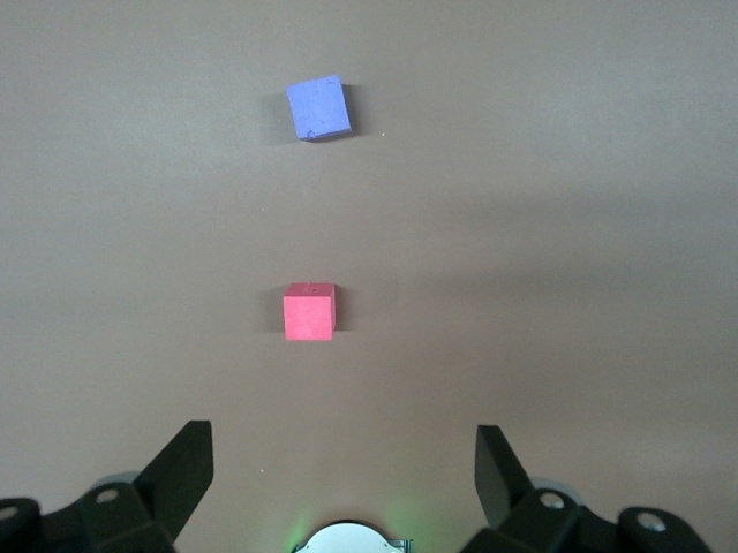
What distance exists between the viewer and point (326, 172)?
0.577 meters

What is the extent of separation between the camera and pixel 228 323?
63.0 cm

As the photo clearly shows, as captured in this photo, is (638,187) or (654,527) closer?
(654,527)

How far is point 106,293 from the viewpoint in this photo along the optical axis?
0.616 m

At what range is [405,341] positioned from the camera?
2.094ft

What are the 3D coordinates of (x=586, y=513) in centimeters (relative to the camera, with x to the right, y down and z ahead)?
(5.0, 5.5, 10.4)

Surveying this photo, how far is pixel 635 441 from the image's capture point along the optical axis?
2.245 ft

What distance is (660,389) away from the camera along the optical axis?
0.661 metres

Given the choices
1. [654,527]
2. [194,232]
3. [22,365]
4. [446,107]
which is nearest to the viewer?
[654,527]

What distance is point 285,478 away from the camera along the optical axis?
69.9 cm

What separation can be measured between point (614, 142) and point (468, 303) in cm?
27.9

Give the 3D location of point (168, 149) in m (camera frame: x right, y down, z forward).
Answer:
(-0.260, -0.169, 0.567)

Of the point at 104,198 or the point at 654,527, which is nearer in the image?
the point at 654,527

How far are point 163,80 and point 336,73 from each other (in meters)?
0.213

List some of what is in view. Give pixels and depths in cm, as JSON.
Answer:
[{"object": "red-pink cube", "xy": [308, 312], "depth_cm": 56.5}, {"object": "purple cube", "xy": [317, 107], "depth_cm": 50.1}]

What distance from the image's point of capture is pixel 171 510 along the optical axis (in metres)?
0.122

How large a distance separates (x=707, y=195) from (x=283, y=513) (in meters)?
0.776

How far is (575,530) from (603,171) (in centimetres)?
58.1
